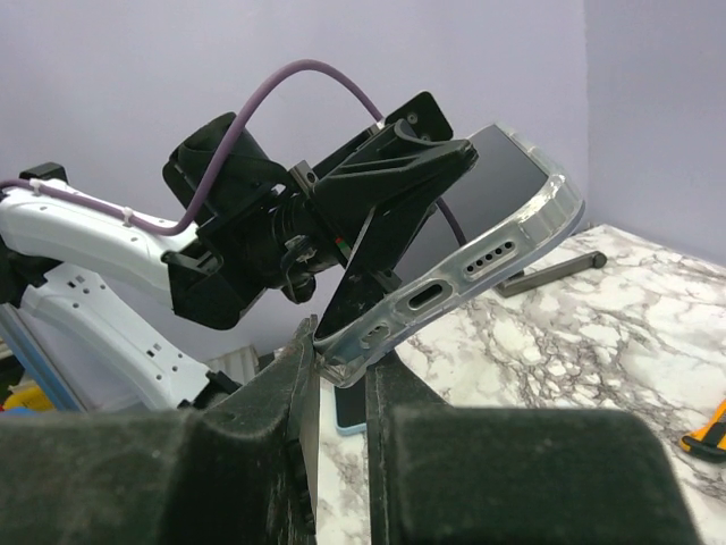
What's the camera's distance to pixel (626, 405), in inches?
20.3
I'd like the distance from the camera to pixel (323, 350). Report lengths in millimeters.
123
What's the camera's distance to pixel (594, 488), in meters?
0.030
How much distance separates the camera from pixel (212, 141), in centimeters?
28.4
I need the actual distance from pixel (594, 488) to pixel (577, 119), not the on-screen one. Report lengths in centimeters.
96.0
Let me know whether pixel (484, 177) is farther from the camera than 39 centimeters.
No.
